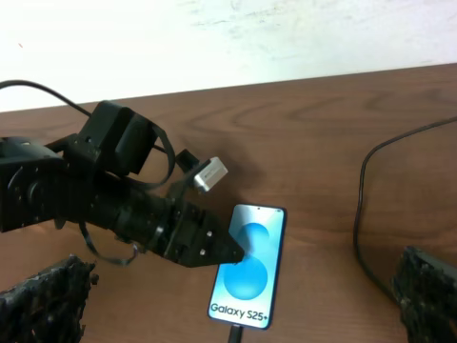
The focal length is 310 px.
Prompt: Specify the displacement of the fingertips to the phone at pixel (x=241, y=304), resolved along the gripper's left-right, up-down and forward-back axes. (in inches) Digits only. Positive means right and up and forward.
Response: [0.3, -9.0, 7.8]

